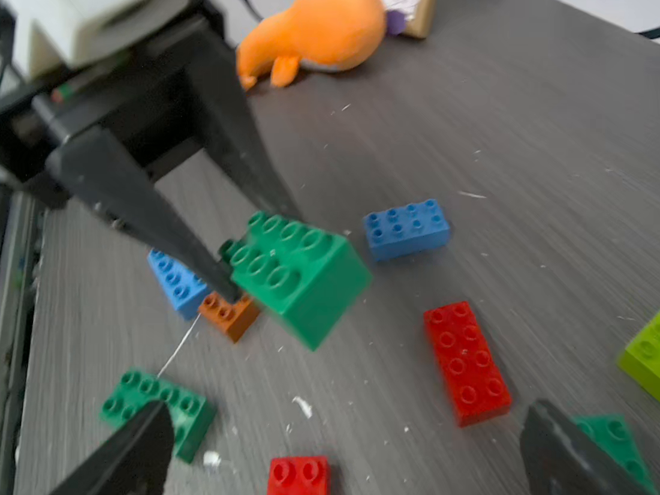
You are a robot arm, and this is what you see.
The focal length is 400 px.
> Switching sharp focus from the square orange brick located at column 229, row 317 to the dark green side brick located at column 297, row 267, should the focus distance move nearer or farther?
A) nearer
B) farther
A)
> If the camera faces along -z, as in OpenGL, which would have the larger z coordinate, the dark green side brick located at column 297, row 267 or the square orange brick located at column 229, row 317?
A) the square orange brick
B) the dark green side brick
B)
